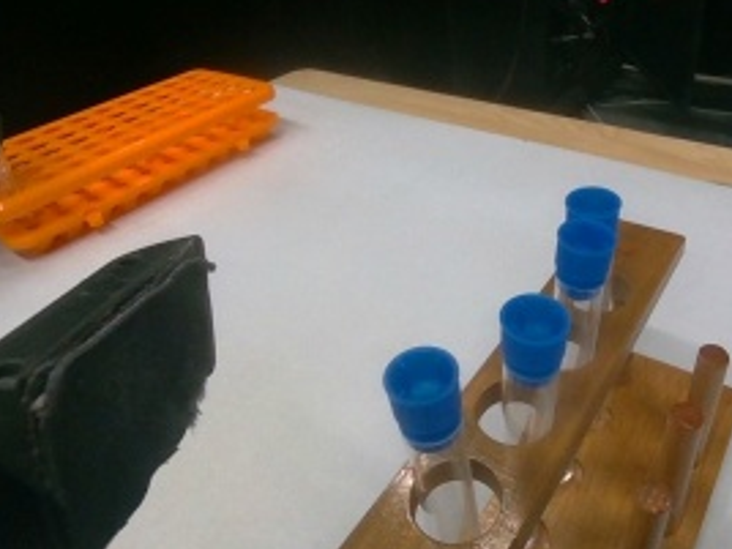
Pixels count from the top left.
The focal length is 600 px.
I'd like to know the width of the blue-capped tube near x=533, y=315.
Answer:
1.3cm.
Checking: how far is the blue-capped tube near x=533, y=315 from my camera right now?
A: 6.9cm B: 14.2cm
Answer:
B: 14.2cm
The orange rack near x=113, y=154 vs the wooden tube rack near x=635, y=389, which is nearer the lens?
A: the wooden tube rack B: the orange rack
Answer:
A: the wooden tube rack
